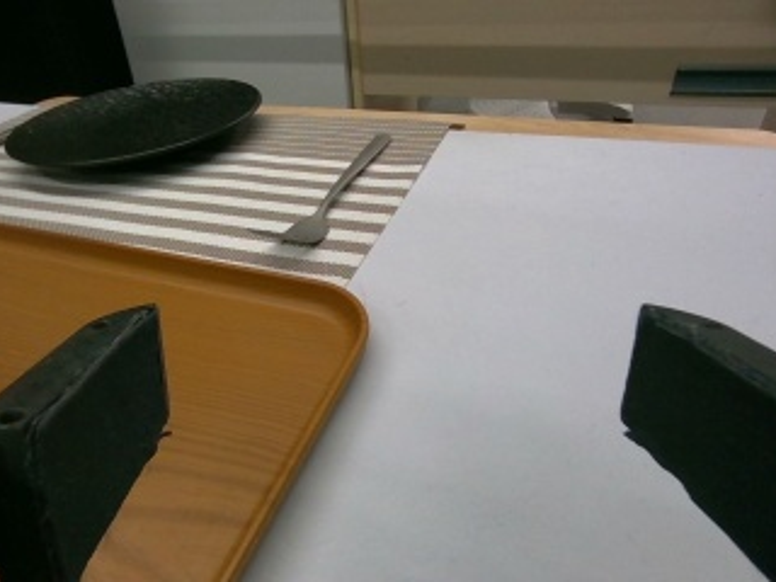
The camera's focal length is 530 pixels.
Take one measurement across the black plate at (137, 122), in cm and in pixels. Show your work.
True span ≈ 20.0 cm
Edges: (9, 151), (259, 95)
Span in the image = √((259 − 9)² + (151 − 95)²) = 256 px
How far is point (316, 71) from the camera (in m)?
1.495
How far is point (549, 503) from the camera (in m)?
0.157
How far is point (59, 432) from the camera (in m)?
0.063
